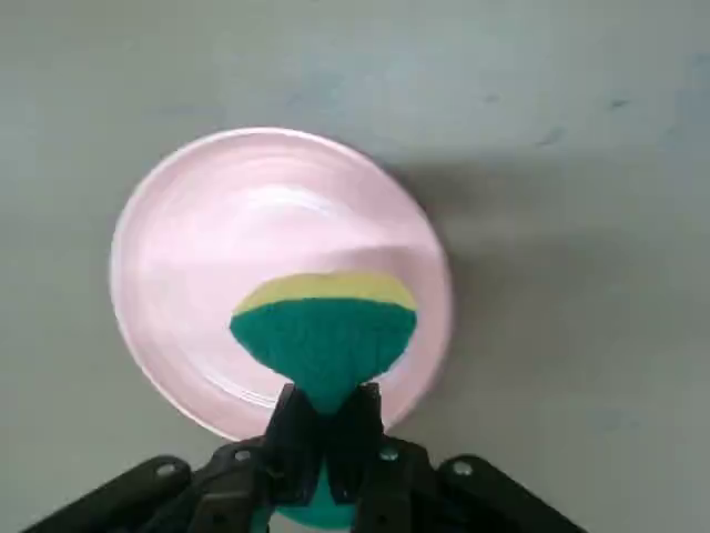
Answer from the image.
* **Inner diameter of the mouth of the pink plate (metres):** 0.19 m
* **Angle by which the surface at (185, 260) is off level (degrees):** 12 deg
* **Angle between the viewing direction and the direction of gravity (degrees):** 18 deg
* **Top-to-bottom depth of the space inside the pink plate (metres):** 0.02 m
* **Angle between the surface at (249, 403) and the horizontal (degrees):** 21 deg
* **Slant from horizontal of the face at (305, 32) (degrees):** 0 deg
